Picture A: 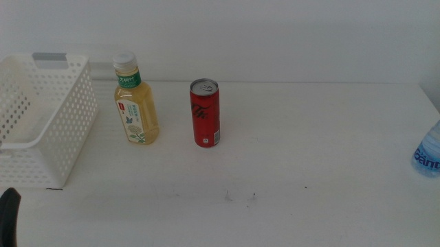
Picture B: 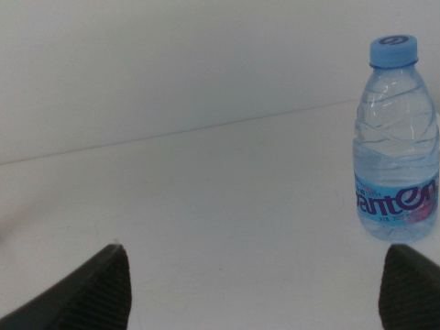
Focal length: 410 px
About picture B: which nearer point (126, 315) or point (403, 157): Point (126, 315)
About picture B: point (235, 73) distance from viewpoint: 59.4 cm
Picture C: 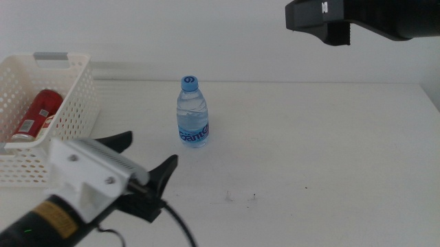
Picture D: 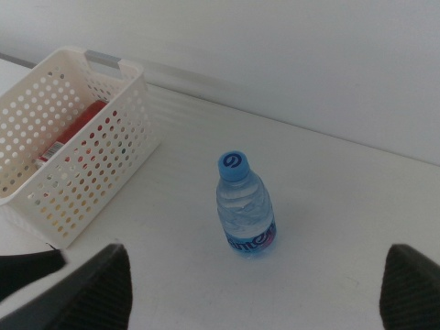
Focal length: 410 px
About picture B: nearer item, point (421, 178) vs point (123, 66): Point (421, 178)
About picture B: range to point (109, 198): 51.3 cm
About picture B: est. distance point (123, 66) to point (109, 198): 19.9 cm
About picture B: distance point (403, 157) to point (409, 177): 1.6 cm
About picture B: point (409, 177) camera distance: 30.6 cm
